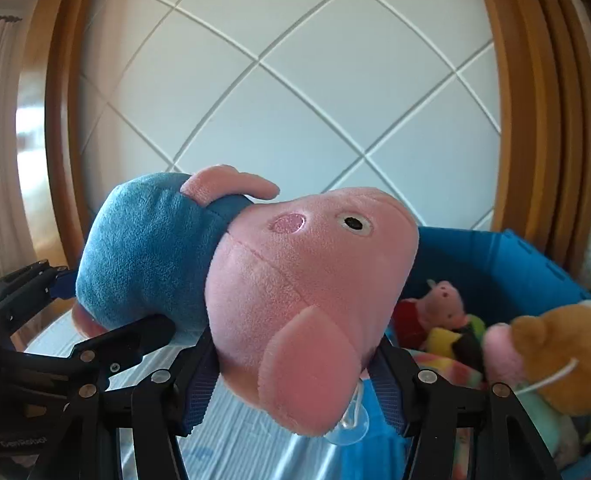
<question>Tell me if the spot at column 259, row 62 is nearer to the camera than 1m. Return a boolean.</question>
<answer>true</answer>
<question>I need to know which is nearer the camera, the spot at column 110, row 143 or the spot at column 260, row 251.</question>
<answer>the spot at column 260, row 251</answer>
<question>Need depth of the spot at column 92, row 365 from the camera.</question>
<answer>approx. 0.080m</answer>
<question>How much more distant than the spot at column 218, row 475 is the spot at column 339, row 129?</question>
<answer>approx. 0.366m</answer>
